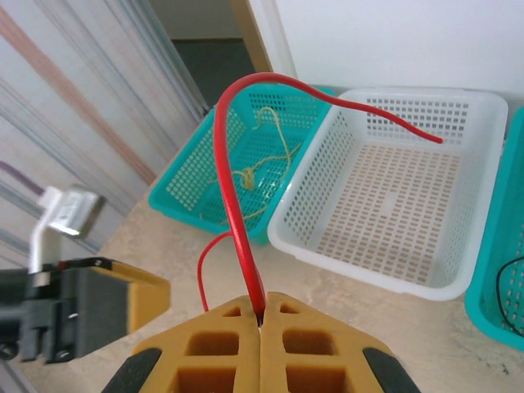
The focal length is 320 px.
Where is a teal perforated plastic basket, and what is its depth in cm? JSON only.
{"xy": [184, 192], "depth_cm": 67.3}
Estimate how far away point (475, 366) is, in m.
0.39
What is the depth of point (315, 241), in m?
0.56
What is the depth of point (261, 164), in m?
0.71
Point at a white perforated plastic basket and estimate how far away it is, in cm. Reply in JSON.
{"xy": [368, 274], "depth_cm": 39.0}
